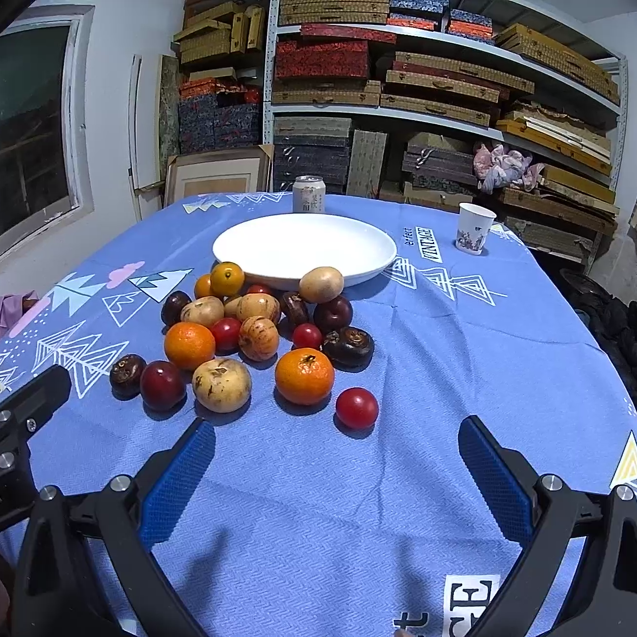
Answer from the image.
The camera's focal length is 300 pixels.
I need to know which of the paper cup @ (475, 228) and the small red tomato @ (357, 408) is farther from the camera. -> The paper cup
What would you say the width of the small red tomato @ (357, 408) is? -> Roughly 1.2 in
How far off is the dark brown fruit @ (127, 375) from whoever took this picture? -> Roughly 8.4 in
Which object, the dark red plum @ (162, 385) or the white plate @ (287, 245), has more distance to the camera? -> The white plate
